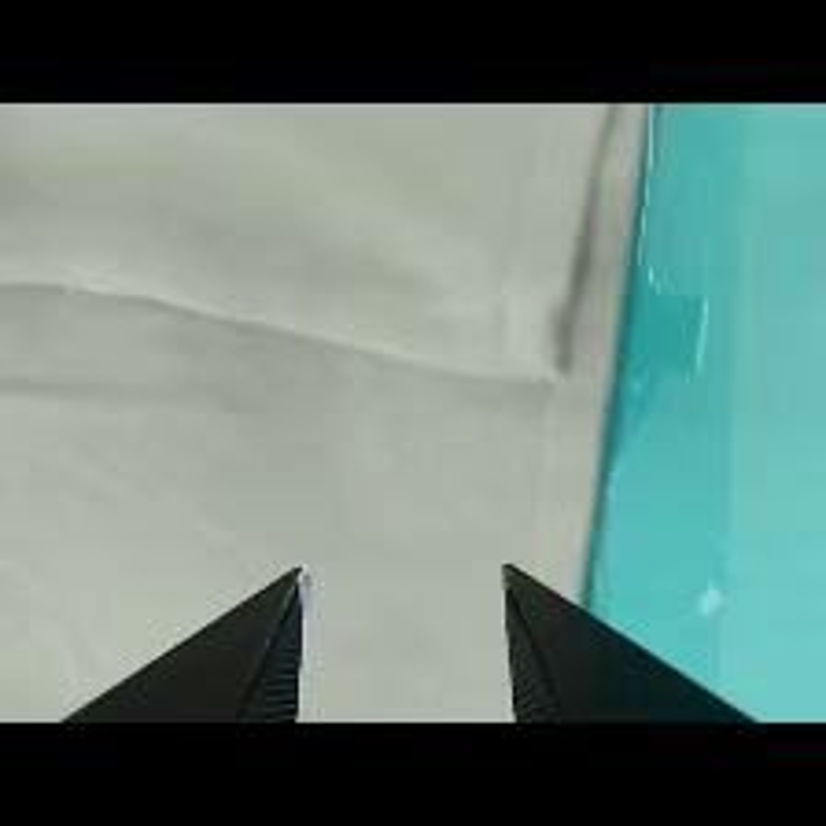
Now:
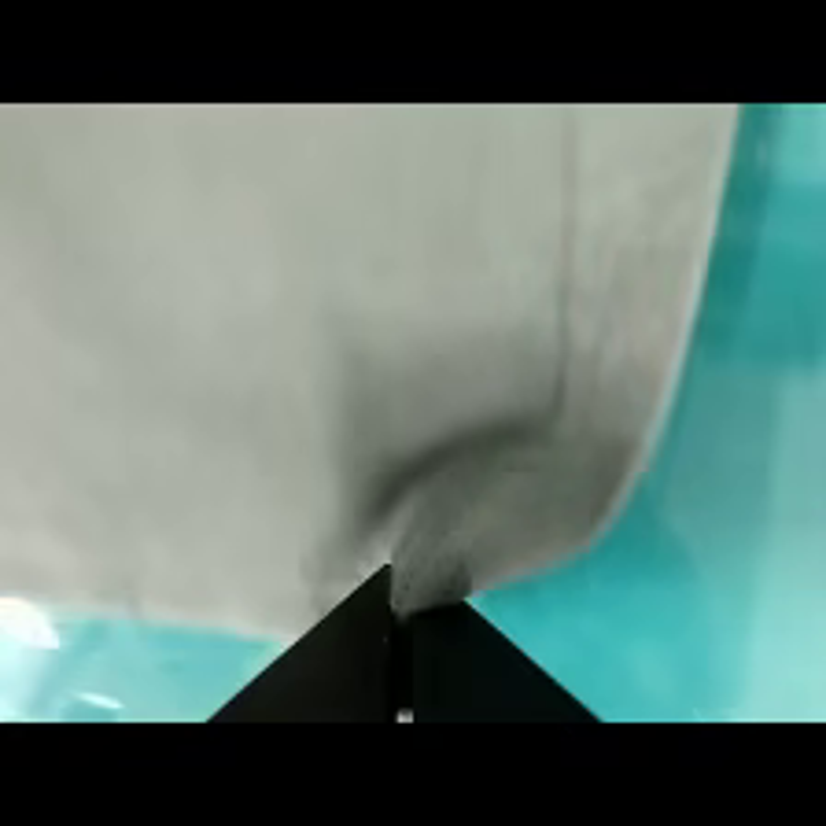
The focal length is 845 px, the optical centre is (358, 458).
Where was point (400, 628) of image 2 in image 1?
on the gripper
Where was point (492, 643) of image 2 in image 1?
on the gripper
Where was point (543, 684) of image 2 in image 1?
on the gripper
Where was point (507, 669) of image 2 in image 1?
on the gripper
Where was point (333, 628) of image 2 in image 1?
on the gripper
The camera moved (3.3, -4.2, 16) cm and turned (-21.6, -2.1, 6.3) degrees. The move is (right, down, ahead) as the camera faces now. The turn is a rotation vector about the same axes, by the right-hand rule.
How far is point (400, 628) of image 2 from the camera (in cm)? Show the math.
In image 1: it moves with the camera, so can't triangulate
Estimated depth ≈ 13.9 cm
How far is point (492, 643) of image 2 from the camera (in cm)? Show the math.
In image 1: it moves with the camera, so can't triangulate
Estimated depth ≈ 13.1 cm
